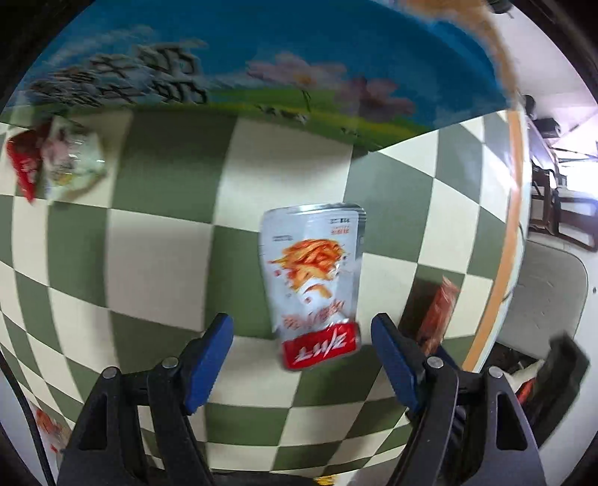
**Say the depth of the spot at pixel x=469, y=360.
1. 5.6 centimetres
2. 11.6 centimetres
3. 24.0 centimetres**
3. 24.0 centimetres

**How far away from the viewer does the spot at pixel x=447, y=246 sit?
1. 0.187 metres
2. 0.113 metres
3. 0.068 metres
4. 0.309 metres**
1. 0.187 metres

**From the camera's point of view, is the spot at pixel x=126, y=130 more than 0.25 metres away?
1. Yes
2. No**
2. No

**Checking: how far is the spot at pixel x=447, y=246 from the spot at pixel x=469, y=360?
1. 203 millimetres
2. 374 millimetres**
1. 203 millimetres

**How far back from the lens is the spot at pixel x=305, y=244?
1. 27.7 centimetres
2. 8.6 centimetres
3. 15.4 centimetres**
3. 15.4 centimetres

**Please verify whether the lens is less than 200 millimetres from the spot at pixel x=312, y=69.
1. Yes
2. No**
1. Yes

